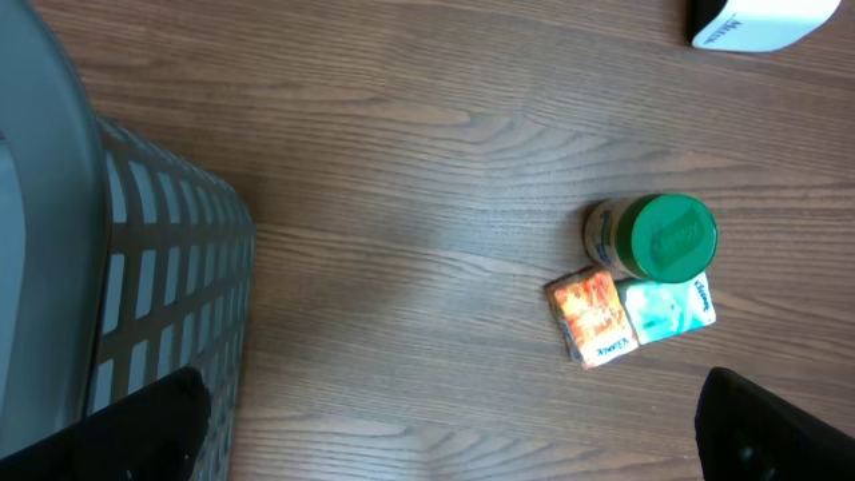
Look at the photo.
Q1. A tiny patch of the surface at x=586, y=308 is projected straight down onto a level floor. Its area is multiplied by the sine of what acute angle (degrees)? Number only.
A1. 84

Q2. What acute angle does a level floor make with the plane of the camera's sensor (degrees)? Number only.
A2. 4

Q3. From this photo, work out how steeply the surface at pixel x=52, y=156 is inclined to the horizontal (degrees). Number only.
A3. 14

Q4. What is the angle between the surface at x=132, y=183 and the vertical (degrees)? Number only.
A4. 9

